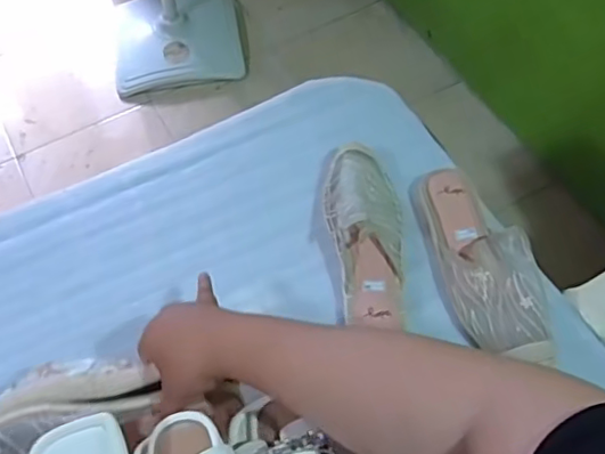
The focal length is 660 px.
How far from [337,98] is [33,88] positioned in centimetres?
143.1

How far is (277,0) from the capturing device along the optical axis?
2134 mm

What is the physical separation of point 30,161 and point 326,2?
104.0cm

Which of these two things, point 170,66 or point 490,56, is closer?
point 490,56

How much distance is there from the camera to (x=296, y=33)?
2.054m

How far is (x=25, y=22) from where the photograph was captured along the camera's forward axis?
86.74 inches

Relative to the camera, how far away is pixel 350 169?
76.7 centimetres

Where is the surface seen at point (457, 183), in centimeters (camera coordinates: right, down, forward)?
(18.4, -5.2, 78.3)

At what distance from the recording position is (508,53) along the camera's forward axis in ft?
5.477

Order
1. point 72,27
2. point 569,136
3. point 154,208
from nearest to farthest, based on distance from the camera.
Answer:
point 154,208 < point 569,136 < point 72,27

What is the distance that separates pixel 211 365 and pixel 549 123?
1.350m

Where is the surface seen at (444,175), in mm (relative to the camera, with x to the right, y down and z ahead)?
(171, -62, 789)

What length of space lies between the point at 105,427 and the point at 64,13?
210.4 cm

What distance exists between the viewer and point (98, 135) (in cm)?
185.6

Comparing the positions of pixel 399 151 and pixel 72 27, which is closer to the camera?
pixel 399 151

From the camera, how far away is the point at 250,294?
29.70 inches

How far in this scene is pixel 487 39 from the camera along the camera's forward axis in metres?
1.720

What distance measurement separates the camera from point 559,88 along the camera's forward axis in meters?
1.558

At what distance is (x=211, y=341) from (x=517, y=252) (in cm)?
34.2

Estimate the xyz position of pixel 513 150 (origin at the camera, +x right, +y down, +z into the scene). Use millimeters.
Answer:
(573, -209, 1791)

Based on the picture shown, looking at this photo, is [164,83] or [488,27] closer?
[488,27]

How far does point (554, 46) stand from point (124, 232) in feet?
3.792

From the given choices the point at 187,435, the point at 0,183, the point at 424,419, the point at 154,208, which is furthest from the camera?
the point at 0,183
